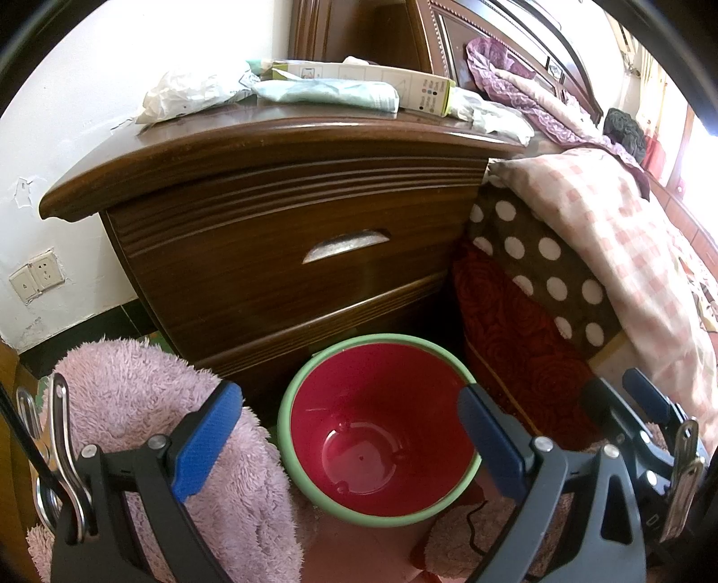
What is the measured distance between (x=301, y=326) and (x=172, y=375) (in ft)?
0.666

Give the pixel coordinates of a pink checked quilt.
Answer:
[619, 233]

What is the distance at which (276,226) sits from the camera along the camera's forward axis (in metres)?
0.203

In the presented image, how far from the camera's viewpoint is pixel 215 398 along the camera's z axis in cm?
9.3

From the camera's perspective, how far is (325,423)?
476mm

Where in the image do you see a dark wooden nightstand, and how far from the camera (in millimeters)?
[278, 251], 224 millimeters

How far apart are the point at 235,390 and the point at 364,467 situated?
1.452 ft

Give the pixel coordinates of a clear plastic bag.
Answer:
(494,115)

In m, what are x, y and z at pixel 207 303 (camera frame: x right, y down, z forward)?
(-0.124, -0.003, 0.221)

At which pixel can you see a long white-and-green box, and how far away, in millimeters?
[420,91], 184 millimeters

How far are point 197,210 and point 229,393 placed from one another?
4.93 inches

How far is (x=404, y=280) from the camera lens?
1.207ft

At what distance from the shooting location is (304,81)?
0.175 meters

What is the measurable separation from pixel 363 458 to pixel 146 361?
452 millimetres

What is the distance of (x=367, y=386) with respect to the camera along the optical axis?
1.454ft

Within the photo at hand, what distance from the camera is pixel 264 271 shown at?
23.1cm

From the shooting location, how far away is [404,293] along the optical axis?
38.7 cm

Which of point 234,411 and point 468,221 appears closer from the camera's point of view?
point 234,411

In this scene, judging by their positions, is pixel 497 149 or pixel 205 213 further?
pixel 497 149

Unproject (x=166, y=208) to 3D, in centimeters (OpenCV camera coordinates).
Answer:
(-11.7, -6.3, 14.1)

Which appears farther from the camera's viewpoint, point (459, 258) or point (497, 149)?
point (459, 258)

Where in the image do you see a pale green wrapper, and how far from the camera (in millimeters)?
(332, 94), 164 millimeters
